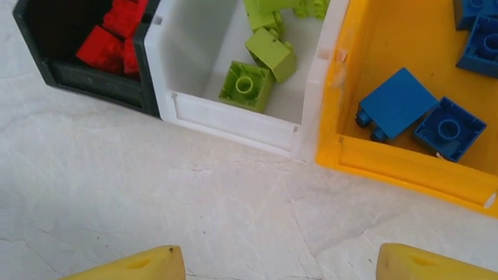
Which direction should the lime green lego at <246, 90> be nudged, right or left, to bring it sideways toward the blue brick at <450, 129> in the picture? Right
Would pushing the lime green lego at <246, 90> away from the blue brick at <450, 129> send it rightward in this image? No
